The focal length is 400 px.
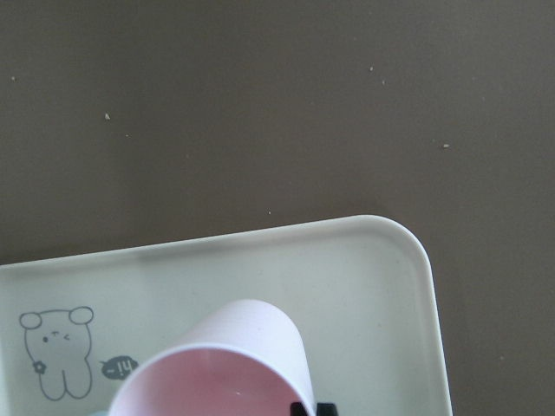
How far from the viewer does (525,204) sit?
218 mm

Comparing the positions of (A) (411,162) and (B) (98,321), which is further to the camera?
(B) (98,321)

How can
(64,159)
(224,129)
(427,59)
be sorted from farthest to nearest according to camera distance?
(64,159) → (224,129) → (427,59)

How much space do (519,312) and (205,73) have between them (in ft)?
0.76

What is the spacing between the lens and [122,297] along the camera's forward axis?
26.6 cm

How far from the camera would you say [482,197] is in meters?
0.22

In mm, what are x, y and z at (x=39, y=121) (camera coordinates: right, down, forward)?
(-166, -59, 277)

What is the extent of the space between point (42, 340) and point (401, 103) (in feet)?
0.93

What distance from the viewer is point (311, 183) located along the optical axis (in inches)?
9.47

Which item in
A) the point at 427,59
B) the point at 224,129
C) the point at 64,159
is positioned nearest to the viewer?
the point at 427,59

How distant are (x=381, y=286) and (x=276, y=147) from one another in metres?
0.10

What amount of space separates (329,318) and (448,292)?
6.9cm

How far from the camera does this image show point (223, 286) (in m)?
0.25

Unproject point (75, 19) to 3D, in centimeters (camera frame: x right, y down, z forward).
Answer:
(-13.8, -12.7, 27.0)

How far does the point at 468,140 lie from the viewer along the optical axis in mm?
223

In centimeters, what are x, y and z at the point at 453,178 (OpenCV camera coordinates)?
(9.8, -1.6, 22.5)

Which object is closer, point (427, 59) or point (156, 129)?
point (427, 59)

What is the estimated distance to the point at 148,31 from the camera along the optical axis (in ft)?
0.85

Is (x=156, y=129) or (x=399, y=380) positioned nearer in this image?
(x=399, y=380)

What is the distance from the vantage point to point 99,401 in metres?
0.27

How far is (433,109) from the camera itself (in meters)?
0.23

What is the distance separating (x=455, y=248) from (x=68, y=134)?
25.8 centimetres

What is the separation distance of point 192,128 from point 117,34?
0.08 metres
